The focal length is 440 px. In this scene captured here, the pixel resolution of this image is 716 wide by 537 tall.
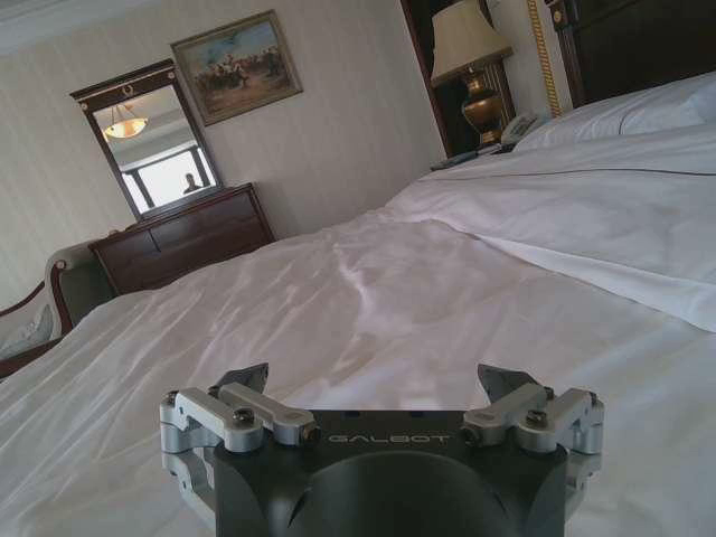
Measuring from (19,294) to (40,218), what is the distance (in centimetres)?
61.3

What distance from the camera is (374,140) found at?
3532 mm

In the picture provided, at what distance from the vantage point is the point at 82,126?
3154 millimetres

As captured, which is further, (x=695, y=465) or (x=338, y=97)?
(x=338, y=97)

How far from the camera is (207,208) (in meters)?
2.97

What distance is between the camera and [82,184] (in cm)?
322.7

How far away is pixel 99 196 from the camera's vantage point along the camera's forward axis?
10.709 ft

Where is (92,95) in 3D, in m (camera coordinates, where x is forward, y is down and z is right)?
(3.070, -1.253, -1.843)

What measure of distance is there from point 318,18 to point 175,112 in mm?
1282

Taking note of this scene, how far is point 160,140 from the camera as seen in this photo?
3242 millimetres

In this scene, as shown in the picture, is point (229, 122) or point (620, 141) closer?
point (620, 141)

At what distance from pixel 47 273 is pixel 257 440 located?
3118 mm

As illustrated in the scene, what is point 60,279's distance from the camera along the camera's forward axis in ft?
8.77

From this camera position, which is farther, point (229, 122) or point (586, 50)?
point (229, 122)

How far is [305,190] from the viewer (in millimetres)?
3529

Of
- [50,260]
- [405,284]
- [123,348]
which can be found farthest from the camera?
[50,260]

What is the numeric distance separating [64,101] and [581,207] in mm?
3639

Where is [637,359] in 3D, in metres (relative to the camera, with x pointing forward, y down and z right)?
(0.338, 0.068, 0.220)

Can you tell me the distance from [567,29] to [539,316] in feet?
5.92

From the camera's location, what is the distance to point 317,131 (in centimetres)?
344.9

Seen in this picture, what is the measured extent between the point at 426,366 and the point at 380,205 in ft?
10.69

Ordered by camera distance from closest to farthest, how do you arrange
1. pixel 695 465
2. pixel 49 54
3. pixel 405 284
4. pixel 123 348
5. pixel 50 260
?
pixel 695 465 < pixel 405 284 < pixel 123 348 < pixel 50 260 < pixel 49 54

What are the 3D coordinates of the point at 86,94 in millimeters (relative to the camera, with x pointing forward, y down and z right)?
(3056, -1256, -1874)
